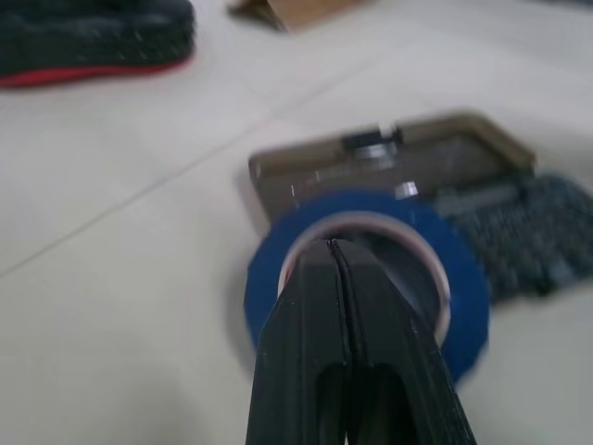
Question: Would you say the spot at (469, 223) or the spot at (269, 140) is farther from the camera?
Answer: The spot at (269, 140).

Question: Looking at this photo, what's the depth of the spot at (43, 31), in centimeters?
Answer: 31.7 cm or so.

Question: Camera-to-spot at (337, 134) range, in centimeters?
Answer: I'd estimate 29.6 cm.

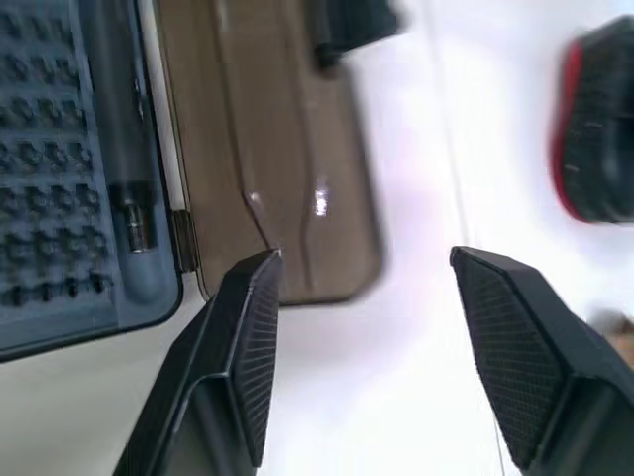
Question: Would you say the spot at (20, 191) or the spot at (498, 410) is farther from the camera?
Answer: The spot at (20, 191).

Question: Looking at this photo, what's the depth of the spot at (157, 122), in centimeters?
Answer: 17.9 cm or so.

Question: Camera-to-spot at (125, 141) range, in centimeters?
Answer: I'd estimate 16.8 cm.

